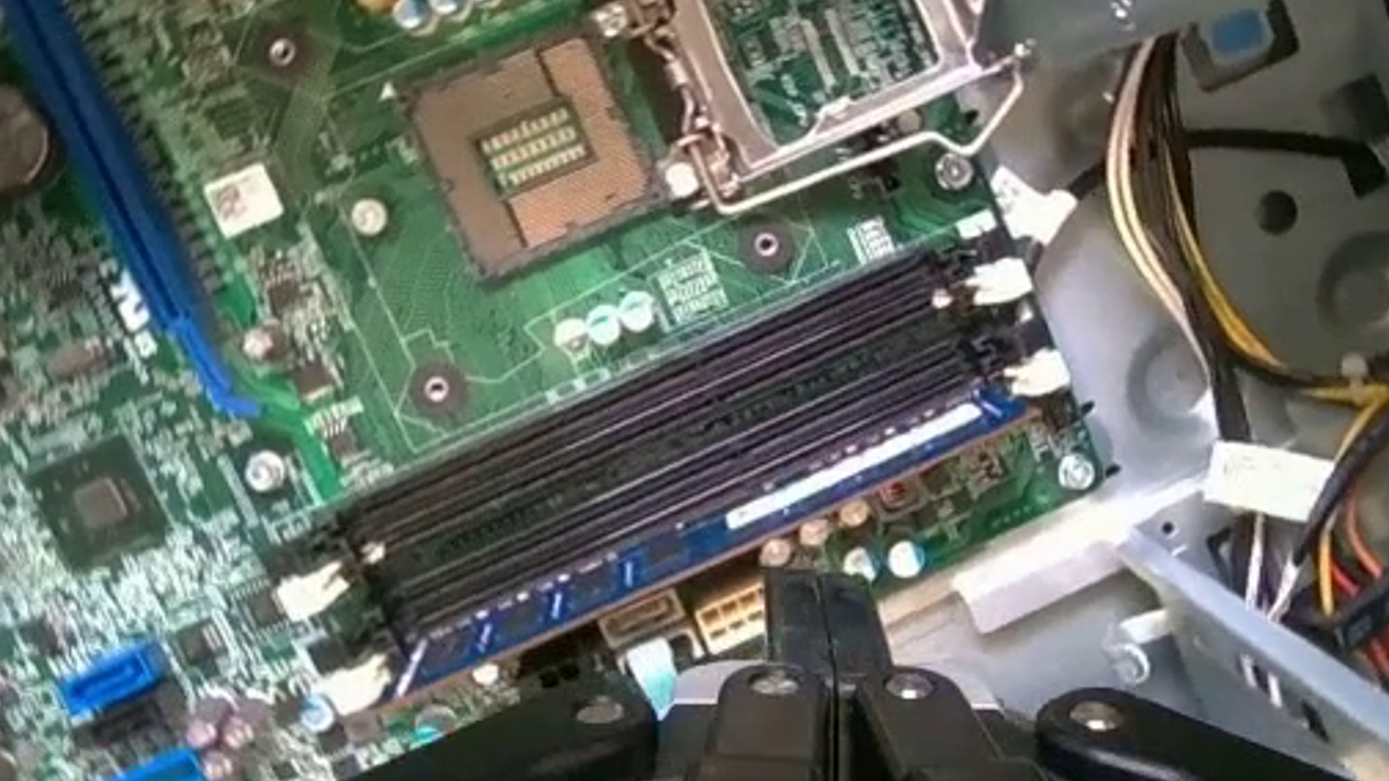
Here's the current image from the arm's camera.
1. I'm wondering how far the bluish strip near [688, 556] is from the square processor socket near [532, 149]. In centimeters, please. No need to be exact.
About 9 centimeters.
